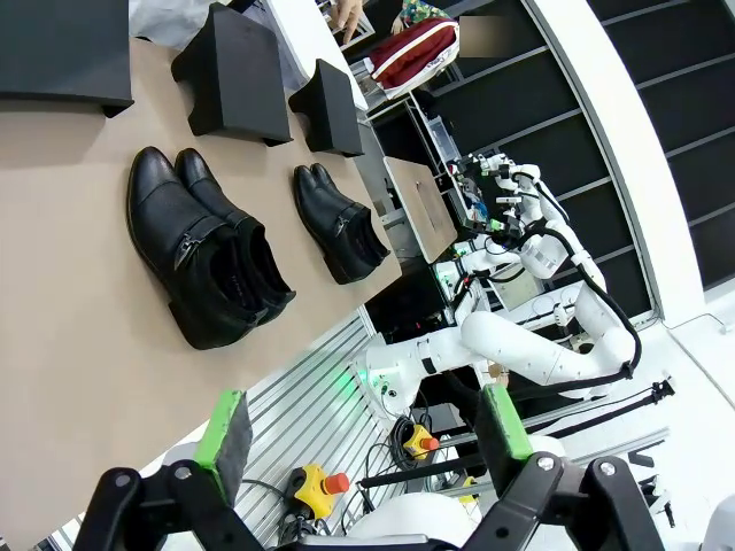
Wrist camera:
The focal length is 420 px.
Operator: between pixel (93, 255) and pixel (71, 412) which is further from camera
Robot: It's pixel (93, 255).
Operator: From where the camera sits, does pixel (472, 293) lie nearer than pixel (601, 124)?
Robot: Yes.
Operator: Quick one: depth of pixel (155, 387)?
Robot: The depth is 15.9 inches.
Operator: Estimate how far from the lens pixel (177, 248) is.
Robot: Looks like 17.0 inches.
Operator: Tell me how far into the scene pixel (581, 191) sits, measured from the camera.
Robot: Estimated at 162.9 inches.
Operator: What's the spatial distance between pixel (177, 248) and pixel (71, 412)?
Robot: Estimated: 8.4 inches.
